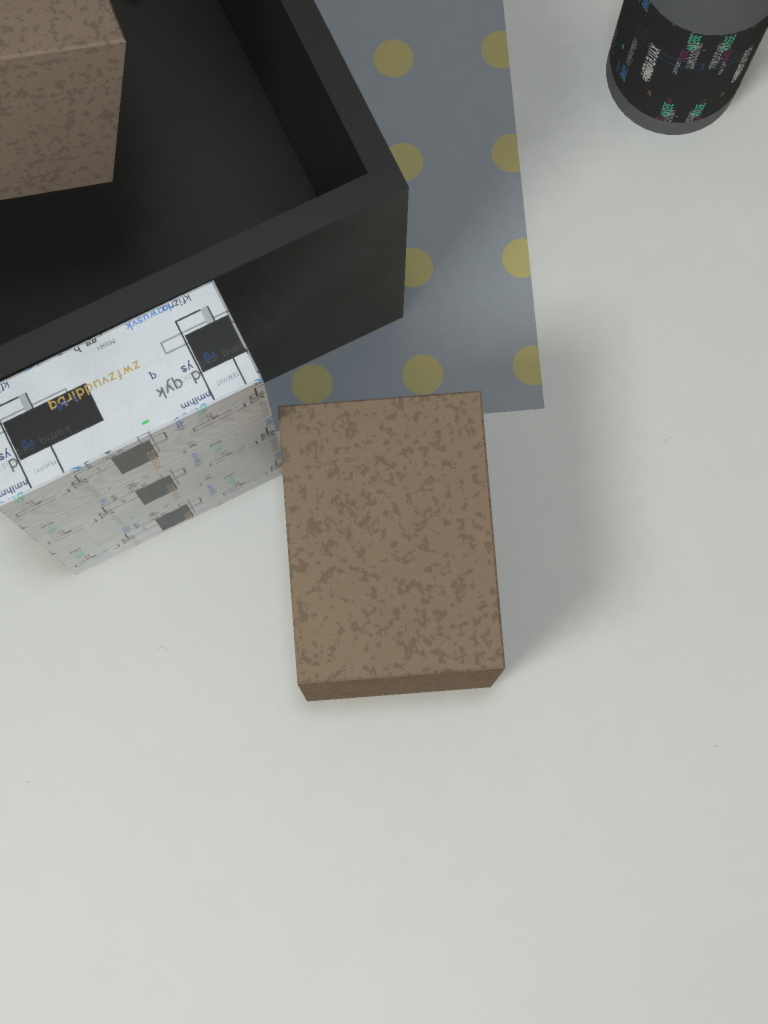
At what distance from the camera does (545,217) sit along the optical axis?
838 millimetres

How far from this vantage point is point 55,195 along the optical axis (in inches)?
32.90

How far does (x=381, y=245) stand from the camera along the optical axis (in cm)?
71.4

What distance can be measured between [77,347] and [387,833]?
0.829 ft

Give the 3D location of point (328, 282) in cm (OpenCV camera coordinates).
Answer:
(-2.0, -8.3, 72.8)

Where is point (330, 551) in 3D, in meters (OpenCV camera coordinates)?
(-0.019, 0.014, 0.718)

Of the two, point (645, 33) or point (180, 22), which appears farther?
point (180, 22)

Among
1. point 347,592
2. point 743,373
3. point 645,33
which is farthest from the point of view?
point 743,373

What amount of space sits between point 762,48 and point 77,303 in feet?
1.005

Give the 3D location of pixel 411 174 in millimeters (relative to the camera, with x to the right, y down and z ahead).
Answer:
(11, -141, 840)

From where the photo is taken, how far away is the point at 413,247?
0.835 metres

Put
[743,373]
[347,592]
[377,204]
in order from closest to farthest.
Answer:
[377,204] → [347,592] → [743,373]

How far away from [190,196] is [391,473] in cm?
18.2

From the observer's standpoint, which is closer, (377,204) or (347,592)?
(377,204)

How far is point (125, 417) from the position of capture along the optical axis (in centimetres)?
64.9

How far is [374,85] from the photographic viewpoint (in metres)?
0.846

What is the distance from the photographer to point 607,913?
31.24 inches

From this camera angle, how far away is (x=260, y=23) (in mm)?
751

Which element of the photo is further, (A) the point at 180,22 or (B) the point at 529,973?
(A) the point at 180,22

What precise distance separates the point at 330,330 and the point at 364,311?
16mm

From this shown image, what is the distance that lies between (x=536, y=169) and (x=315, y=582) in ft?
0.744

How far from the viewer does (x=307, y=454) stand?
0.724 m

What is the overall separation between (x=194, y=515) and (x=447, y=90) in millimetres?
209
